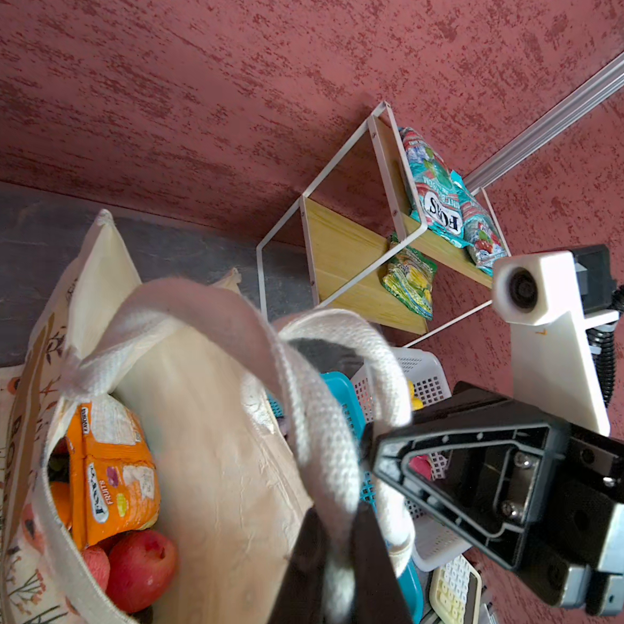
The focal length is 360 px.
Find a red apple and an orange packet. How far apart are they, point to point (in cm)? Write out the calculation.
Red apple: at (144, 556), depth: about 32.4 cm
Orange packet: at (115, 489), depth: about 30.0 cm
Difference in the image plane: about 6.8 cm
Depth difference = 32.4 - 30.0 = 2.4 cm
Straight-line distance = sqrt(difference in the image plane^2 + depth difference^2) = sqrt(6.8^2 + 2.4^2) = 7.2 cm
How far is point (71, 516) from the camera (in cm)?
26.1
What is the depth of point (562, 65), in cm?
59.2
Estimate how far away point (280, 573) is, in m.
0.310
